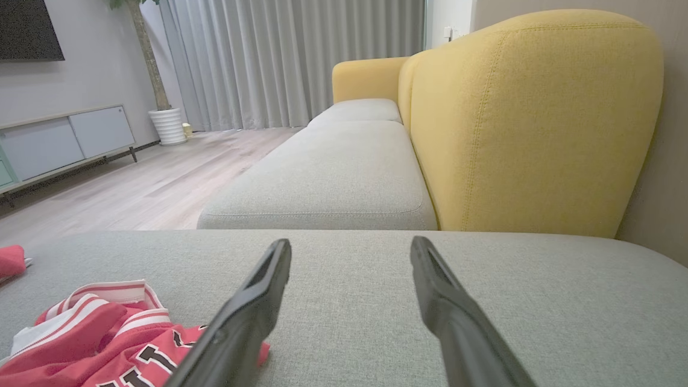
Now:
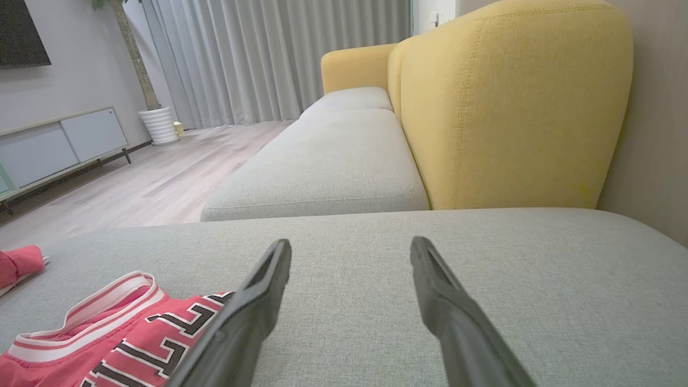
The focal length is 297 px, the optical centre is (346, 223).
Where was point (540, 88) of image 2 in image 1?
[563, 107]
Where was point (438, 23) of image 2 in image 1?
[451, 38]
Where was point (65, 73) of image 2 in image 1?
[78, 69]
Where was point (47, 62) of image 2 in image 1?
[60, 57]
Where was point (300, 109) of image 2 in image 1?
[309, 117]
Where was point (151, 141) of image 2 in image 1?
[158, 141]
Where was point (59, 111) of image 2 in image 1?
[69, 107]
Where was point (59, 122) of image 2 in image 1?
[67, 117]
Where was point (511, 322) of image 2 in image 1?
[533, 372]
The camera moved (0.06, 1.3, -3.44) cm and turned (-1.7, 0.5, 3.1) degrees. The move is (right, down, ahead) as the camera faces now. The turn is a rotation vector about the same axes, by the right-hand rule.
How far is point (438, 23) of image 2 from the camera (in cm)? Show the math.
Match in image 1: (451, 38)
Lens distortion: small
With the camera's turn undone = (451, 38) rotated by (1.7, -0.5, -3.1) degrees = (440, 21)
Shift in x = 440 − 438 = 2 px, too small to triangulate
Depth ≈ 195.1 cm
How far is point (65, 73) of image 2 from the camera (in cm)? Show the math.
Match in image 1: (78, 69)
Lens distortion: too large to triangulate
Depth ≈ 239.8 cm
